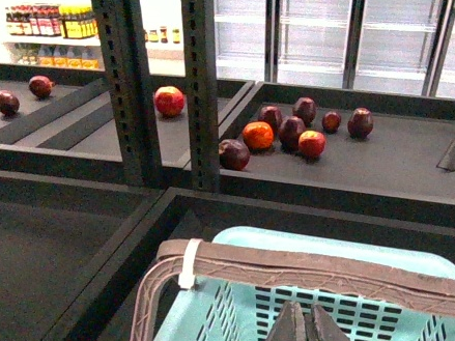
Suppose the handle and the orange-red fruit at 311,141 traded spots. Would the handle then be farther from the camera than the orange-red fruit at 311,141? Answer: yes
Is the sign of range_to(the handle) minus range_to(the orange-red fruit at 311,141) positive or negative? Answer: negative
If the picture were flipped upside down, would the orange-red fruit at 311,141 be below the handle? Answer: yes
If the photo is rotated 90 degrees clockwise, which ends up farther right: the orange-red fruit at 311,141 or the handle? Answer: the orange-red fruit
